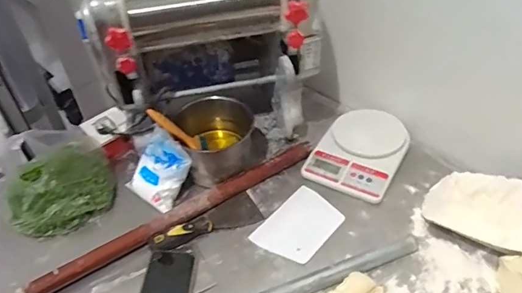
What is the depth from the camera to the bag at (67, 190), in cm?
76.0
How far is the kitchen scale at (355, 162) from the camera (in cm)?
81.8
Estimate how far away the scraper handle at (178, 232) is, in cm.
72.6
